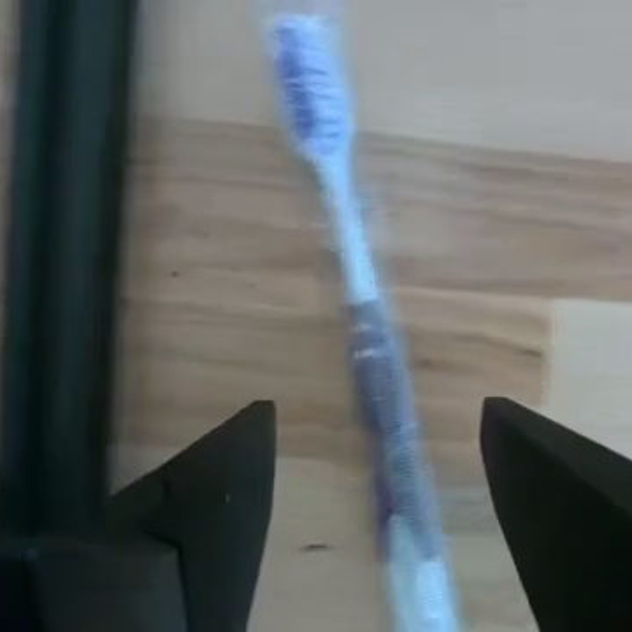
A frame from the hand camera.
Input: 6.3 centimetres forward along the gripper axis — would that still leave it short of the thin white-and-blue toothbrush at (x=357, y=316)? Write 1 for yes and 0 for no.
Output: 0
Input: Determine the lateral and vertical displacement of the end effector required to align it with the thin white-and-blue toothbrush at (x=357, y=316) in the gripper frame.
Output: left: 0.4 centimetres and up: 0.9 centimetres
